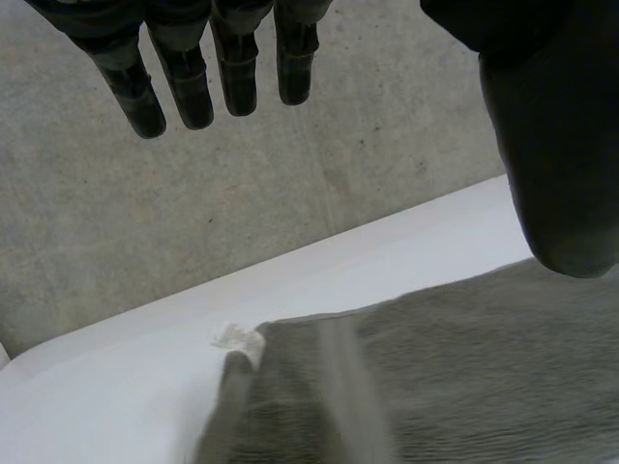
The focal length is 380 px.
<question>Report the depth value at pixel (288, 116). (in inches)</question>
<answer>26.2 inches.</answer>
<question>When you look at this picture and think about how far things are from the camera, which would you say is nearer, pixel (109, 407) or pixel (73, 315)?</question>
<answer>Pixel (109, 407).</answer>
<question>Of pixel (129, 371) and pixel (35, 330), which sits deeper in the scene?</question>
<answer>Pixel (35, 330).</answer>
